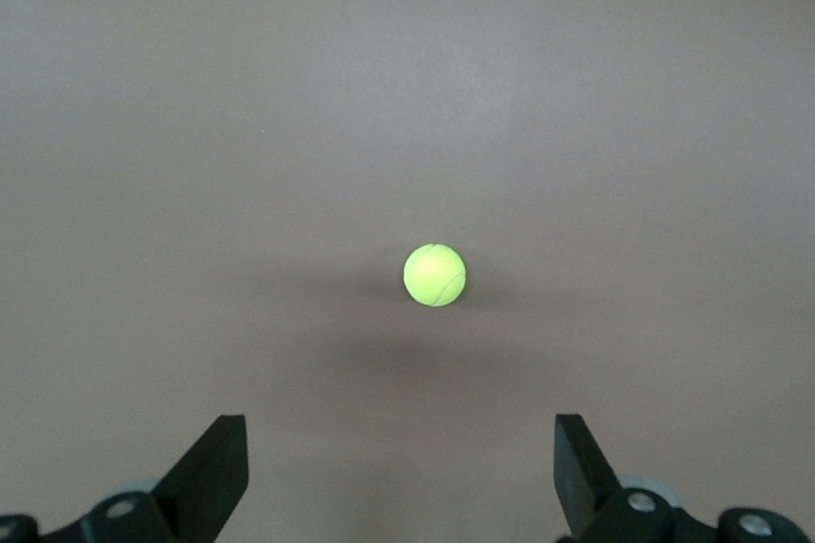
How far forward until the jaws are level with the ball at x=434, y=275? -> About 371 millimetres
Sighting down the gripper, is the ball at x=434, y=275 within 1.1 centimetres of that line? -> No
